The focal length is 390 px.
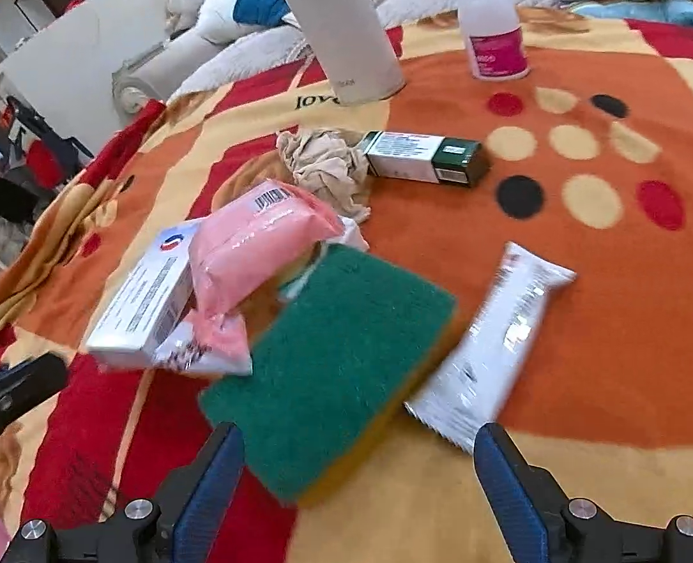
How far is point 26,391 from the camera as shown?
0.121 meters

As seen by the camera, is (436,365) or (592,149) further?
(592,149)

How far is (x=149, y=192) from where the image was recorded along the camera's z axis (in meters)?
0.399

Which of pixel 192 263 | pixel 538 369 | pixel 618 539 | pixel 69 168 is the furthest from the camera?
pixel 69 168

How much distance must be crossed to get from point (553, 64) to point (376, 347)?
0.293m

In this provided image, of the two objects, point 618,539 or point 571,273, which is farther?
point 571,273

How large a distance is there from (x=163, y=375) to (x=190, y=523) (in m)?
0.167

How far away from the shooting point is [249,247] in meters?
0.175

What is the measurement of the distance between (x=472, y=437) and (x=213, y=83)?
139.6 cm

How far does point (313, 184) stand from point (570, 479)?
186 mm

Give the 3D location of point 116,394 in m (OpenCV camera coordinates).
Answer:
(-0.156, 0.072, 0.225)

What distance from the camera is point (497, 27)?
0.238m

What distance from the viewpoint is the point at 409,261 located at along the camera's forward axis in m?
0.192

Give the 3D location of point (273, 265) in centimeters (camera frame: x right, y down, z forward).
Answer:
(-3.3, -0.7, 17.5)

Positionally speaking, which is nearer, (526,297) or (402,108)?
(526,297)

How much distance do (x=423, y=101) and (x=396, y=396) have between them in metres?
0.242

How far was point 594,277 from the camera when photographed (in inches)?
5.75

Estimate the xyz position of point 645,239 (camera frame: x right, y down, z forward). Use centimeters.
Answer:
(13.8, -2.4, 14.4)

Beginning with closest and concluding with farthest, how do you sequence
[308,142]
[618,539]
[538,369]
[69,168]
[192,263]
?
1. [618,539]
2. [538,369]
3. [192,263]
4. [308,142]
5. [69,168]

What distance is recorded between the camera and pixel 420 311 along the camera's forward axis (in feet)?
0.465

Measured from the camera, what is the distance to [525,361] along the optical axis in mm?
139

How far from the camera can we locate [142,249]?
0.330 meters

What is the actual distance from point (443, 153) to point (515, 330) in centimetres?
11.1
